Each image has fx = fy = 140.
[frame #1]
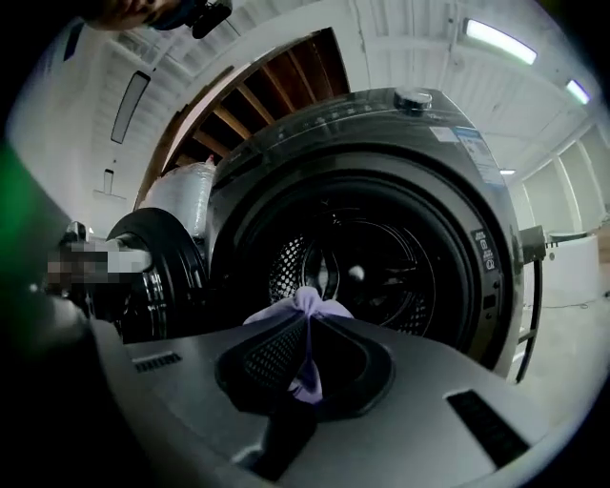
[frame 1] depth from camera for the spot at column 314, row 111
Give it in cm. 21.5
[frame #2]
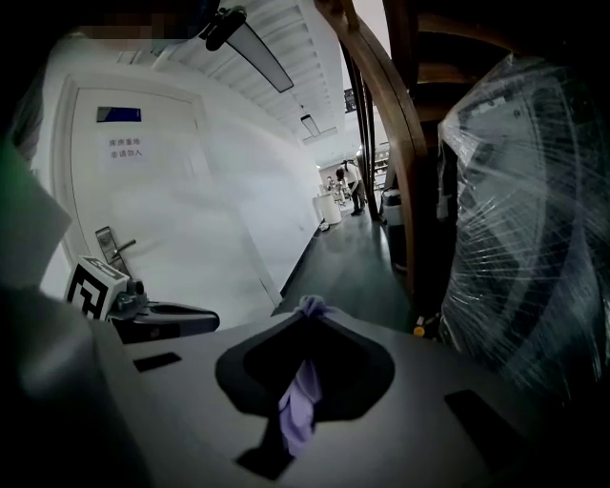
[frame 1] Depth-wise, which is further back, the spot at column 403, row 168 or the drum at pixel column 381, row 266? drum at pixel column 381, row 266
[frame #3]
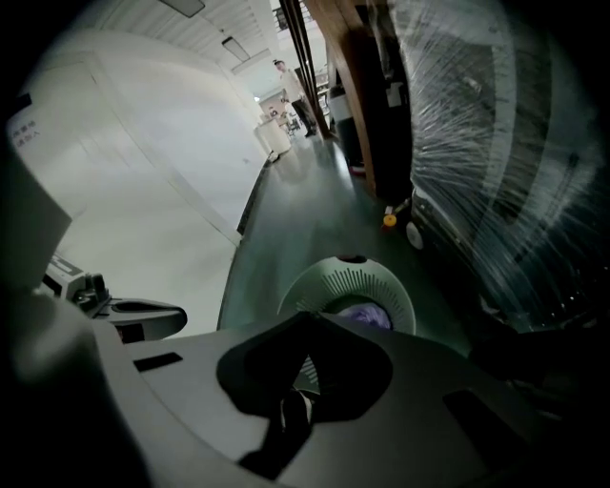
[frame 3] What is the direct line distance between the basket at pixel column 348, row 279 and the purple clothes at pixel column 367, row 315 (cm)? 14.4
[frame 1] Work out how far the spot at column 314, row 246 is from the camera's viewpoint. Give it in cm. 67.5
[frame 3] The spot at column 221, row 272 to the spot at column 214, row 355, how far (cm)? 111.4
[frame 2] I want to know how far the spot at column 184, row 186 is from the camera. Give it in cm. 69.7
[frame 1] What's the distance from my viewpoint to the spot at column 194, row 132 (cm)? 82.3
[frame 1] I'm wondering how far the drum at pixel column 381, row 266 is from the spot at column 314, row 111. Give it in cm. 57.1
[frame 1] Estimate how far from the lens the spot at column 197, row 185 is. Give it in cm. 53.8
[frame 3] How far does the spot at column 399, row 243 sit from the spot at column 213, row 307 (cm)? 115.8
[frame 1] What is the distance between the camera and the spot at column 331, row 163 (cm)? 19.3
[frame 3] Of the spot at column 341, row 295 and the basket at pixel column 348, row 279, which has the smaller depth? basket at pixel column 348, row 279
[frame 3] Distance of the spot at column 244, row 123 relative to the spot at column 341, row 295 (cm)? 314.1
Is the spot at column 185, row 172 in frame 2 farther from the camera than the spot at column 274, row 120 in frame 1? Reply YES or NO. NO
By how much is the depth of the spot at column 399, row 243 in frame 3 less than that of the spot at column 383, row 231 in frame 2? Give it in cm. 146.9
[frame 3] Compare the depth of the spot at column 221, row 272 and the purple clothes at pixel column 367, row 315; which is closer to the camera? purple clothes at pixel column 367, row 315
